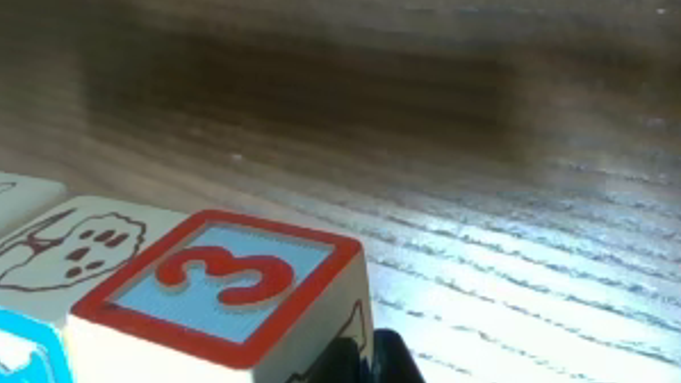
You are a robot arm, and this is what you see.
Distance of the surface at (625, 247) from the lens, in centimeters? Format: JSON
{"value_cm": 13.9}
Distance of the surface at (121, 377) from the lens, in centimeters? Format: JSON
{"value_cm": 9.8}
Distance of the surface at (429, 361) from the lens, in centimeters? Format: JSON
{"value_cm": 16.4}
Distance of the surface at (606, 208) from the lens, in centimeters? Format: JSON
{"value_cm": 13.9}
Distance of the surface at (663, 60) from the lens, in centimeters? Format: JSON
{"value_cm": 12.9}
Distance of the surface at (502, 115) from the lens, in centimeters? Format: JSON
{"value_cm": 14.5}
